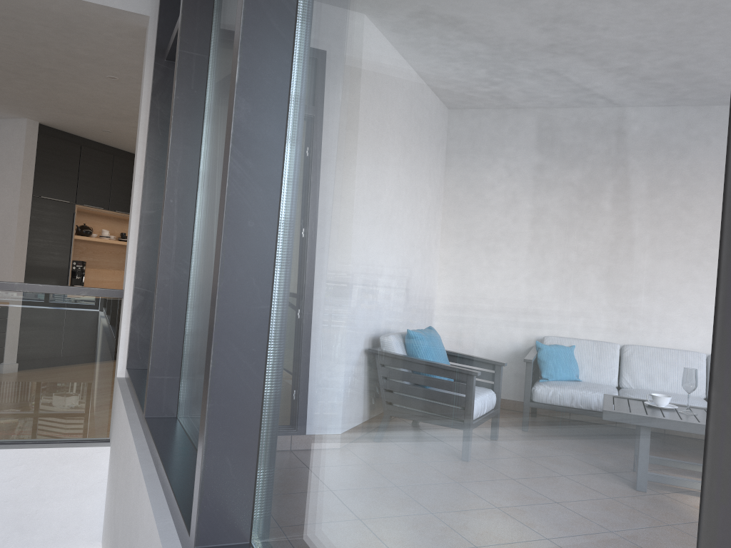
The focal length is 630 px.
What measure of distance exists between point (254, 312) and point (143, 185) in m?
2.53

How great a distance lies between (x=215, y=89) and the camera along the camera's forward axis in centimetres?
236

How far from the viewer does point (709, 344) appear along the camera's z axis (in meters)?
0.43

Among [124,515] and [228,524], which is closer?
[228,524]

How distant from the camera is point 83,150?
24.3 ft

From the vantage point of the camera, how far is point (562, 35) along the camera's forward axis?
0.59 m

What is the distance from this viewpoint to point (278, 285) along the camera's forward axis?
138 centimetres

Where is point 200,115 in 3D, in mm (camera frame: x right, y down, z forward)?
(-665, -636, 2546)

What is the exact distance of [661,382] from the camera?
459 mm

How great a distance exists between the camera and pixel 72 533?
140 inches

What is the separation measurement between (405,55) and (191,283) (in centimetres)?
179

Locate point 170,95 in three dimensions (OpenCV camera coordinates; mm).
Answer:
(-1134, -1034, 3677)

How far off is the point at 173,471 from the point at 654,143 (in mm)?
1718

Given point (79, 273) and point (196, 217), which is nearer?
point (196, 217)

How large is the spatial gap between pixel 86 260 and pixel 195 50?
6584mm

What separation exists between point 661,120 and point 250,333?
3.48 feet

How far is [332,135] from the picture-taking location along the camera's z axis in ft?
3.77

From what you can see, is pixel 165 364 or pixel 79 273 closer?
pixel 165 364

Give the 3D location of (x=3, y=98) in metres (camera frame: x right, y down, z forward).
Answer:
(-3.39, -1.64, 5.93)

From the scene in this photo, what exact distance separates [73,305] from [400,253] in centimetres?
328

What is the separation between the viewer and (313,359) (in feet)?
3.73

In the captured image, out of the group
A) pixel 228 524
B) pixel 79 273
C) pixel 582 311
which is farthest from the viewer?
pixel 79 273

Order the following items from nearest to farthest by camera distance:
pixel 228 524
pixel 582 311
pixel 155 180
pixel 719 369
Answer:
pixel 719 369 → pixel 582 311 → pixel 228 524 → pixel 155 180
